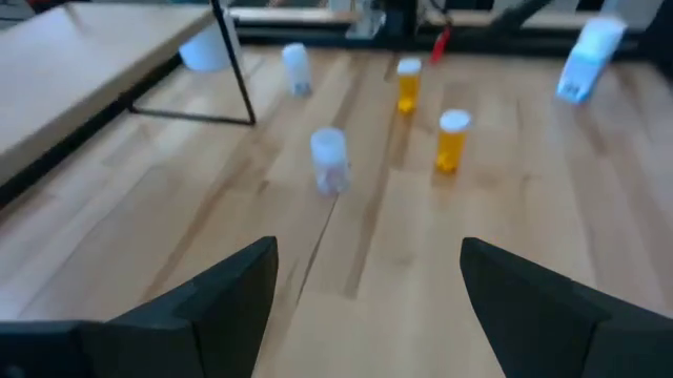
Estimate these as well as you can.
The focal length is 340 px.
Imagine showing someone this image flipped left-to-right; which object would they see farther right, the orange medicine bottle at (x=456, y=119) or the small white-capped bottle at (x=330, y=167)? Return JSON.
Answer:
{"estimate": "the small white-capped bottle"}
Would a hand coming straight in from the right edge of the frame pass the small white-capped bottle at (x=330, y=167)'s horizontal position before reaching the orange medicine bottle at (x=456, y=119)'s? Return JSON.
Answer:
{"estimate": "no"}
